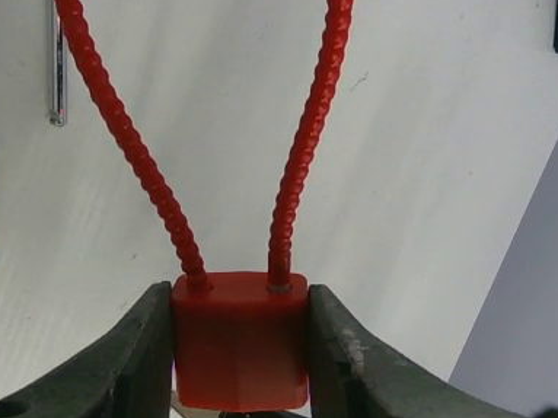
**Point (497,321) vs point (10,28), which is nearer the lens? Answer in a sentence.**
Point (10,28) is nearer the lens.

**Camera-to-point (292,296) range? Use centimetres. Tell me briefly.**
Roughly 13.3 cm.

**Find the distance between point (174,93) and the camera. Use centimetres. Answer in a sentence.**
The depth is 24.9 cm.

**Tell me how far into the scene point (126,80) sits, measured from the camera. Use centimetres. Tell me briefly.**
Roughly 23.0 cm.

**What depth does the camera see point (413,379) at? Use centimetres. Answer in a sentence.**
That's 8.7 cm.

**How far does point (413,379) sit from point (187,366)? Use centimetres. Answer in a sentence.**
They're about 6.4 cm apart.

**I need to know if point (187,366) is closer than 20 cm to the camera. Write 1 for yes and 0 for no.**
1

